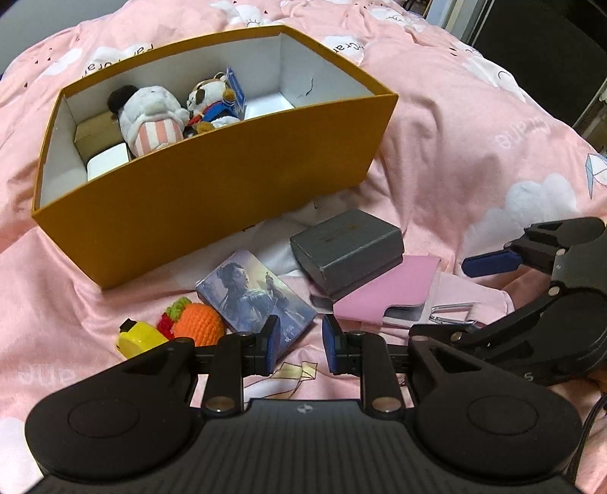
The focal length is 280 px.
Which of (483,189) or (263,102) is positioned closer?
(483,189)

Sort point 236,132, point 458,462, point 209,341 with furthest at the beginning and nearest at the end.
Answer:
point 209,341 → point 236,132 → point 458,462

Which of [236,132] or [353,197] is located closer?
[236,132]

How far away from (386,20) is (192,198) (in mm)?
782

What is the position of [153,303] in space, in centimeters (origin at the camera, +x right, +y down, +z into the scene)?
(-13.0, 4.3, 21.7)

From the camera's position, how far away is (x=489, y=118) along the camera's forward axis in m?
0.217

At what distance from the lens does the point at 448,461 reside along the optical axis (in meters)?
0.039

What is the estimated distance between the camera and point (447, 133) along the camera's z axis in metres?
0.240

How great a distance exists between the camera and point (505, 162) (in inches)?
8.22

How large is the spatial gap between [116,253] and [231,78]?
0.253m

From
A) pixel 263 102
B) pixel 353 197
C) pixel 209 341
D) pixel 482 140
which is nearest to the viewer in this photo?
pixel 209 341

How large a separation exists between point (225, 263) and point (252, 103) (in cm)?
25.6

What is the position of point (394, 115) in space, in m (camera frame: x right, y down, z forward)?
(0.100, -0.152, 0.273)

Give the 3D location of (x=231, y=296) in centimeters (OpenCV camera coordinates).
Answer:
(-5.7, 3.4, 22.0)

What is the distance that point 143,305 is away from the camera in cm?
21.4

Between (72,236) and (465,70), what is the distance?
1.521ft

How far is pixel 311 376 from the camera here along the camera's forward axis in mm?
220

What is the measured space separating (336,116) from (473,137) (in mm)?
144

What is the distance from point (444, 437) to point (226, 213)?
217 mm

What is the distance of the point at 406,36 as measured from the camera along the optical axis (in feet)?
1.656

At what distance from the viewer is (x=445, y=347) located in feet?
0.279

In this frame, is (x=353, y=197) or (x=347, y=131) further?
(x=353, y=197)

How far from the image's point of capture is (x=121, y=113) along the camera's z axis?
0.781 feet
